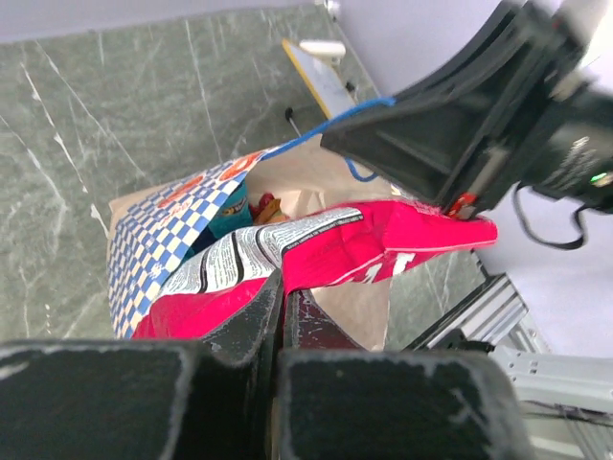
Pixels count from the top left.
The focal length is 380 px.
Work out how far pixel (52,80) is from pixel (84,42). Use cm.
8.7

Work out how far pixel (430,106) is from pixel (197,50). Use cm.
60.1

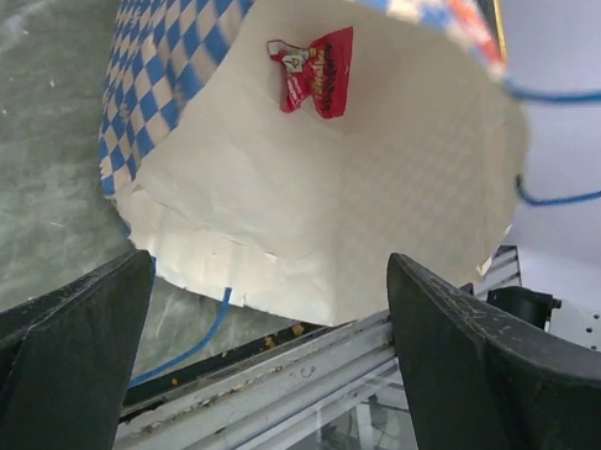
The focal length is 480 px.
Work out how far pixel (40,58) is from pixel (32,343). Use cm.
29.9

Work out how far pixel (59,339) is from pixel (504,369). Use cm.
8.1

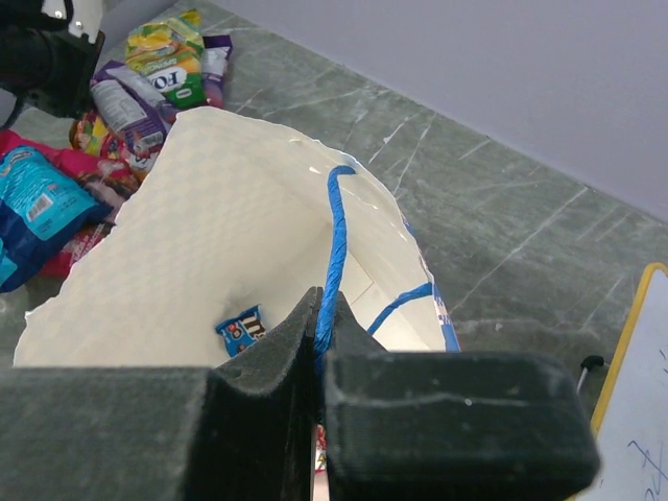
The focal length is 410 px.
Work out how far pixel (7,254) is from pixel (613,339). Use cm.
69.2

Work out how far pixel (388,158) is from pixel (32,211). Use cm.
44.8

